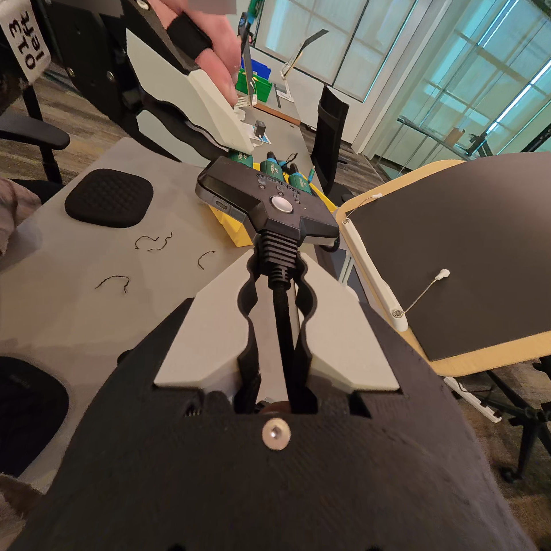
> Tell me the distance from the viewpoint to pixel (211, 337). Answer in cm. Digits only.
7.7
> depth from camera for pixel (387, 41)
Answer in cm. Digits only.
396.3
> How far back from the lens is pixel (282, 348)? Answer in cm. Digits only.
11.2
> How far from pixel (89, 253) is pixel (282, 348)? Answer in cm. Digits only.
42.7
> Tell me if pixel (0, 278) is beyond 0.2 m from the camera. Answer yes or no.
Yes.
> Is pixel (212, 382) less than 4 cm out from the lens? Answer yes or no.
No.
